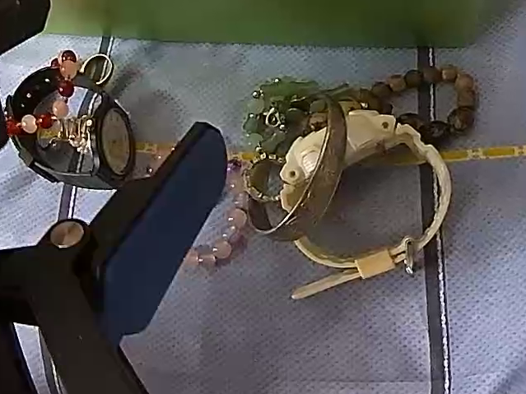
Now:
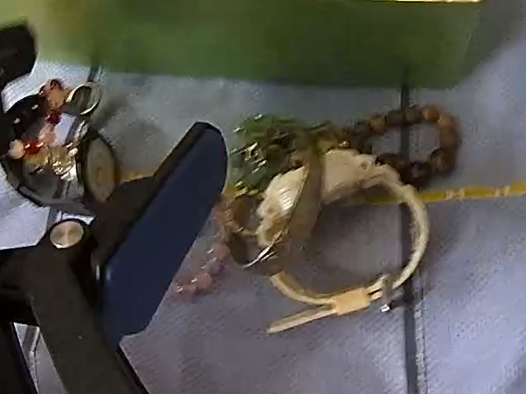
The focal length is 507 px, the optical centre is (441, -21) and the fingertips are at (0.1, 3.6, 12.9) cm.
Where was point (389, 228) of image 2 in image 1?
[411, 188]
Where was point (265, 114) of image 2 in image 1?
[282, 78]
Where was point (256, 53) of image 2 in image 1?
[271, 16]
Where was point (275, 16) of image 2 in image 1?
out of view
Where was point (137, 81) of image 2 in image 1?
[150, 49]
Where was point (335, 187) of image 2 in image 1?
[357, 147]
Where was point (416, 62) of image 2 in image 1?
[434, 20]
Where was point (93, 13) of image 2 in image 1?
out of view
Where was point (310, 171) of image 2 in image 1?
[332, 132]
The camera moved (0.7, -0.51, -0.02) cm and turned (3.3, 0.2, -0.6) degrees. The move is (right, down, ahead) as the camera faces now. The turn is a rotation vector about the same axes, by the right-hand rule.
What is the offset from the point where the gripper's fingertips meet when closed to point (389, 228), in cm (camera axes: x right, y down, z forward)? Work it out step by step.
Same point in image 1: (411, 188)
Lens distortion: too large to triangulate
Estimated depth ≈ 19.3 cm
Right of the camera ≈ -2.2 cm
Down from the camera ≈ 10.4 cm
Offset = (right, down, depth) − fingertips = (-2.2, 10.4, 19.3) − (0.1, 3.6, 12.9) = (-2.3, 6.8, 6.4) cm
Between the fingers? no
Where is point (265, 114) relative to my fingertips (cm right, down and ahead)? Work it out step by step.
Same point in image 1: (282, 78)
Lens distortion: too large to triangulate
Estimated depth ≈ 21.7 cm
Right of the camera ≈ -8.1 cm
Down from the camera ≈ 6.2 cm
Offset = (right, down, depth) − fingertips = (-8.1, 6.2, 21.7) − (0.1, 3.6, 12.9) = (-8.2, 2.6, 8.8) cm
Between the fingers? no
